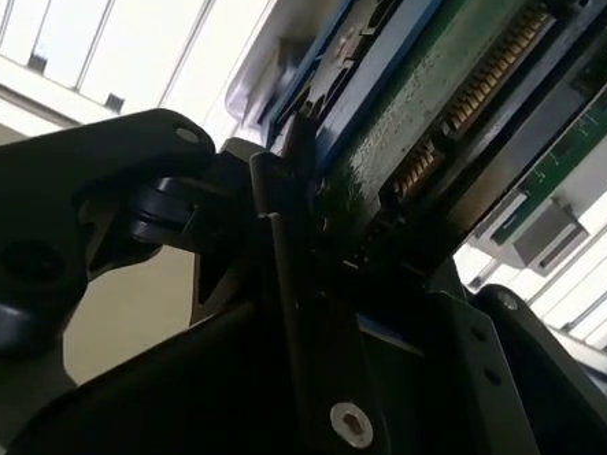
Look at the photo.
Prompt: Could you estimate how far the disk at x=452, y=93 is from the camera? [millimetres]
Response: Roughly 95 millimetres from the viewpoint.

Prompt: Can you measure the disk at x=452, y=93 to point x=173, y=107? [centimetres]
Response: approx 21.0 centimetres

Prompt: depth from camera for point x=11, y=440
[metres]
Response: Around 0.060 metres.

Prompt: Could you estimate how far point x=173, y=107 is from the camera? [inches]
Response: I'd say 11.0 inches.

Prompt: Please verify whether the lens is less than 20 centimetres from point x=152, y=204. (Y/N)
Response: Y.

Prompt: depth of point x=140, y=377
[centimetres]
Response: Roughly 7.0 centimetres.

